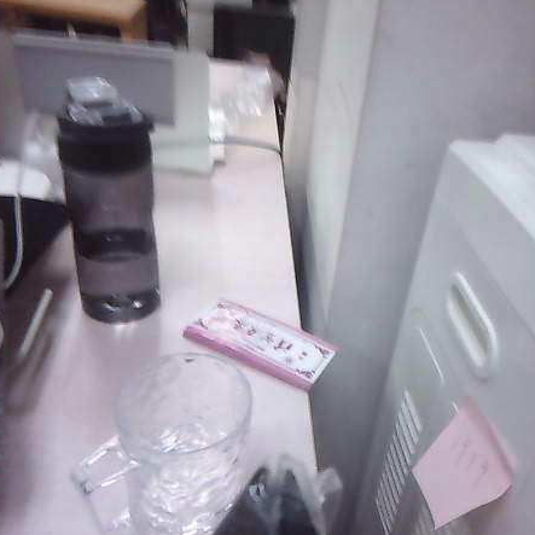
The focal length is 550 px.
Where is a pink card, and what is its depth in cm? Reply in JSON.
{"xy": [260, 339], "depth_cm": 50.4}
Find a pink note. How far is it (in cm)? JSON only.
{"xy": [465, 460], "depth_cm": 37.9}
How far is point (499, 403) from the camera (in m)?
0.350
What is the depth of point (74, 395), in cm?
43.8
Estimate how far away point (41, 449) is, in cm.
39.5
